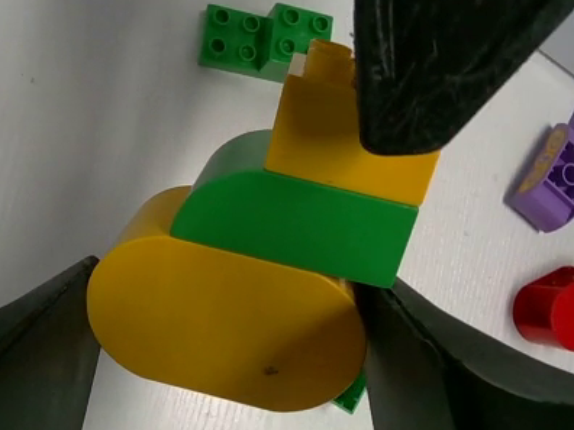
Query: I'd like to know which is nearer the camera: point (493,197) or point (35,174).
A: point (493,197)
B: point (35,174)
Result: B
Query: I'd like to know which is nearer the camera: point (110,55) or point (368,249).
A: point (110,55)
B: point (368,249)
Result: B
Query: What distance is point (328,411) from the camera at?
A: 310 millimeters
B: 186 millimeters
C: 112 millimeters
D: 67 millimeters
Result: A
